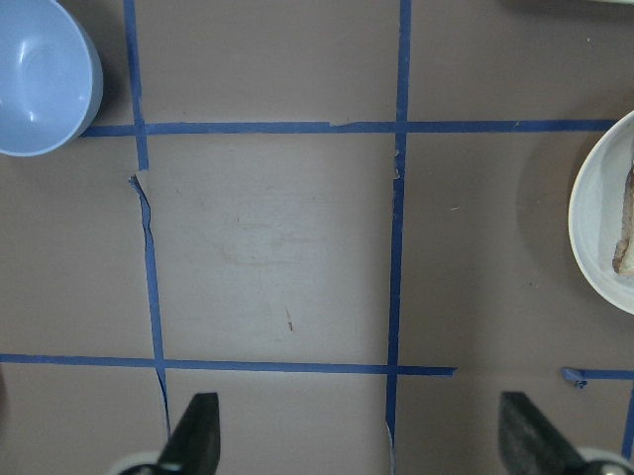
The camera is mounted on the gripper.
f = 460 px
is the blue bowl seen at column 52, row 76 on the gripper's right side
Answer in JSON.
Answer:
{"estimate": false}
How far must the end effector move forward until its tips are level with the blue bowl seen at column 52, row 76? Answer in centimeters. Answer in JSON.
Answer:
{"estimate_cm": 27.2}
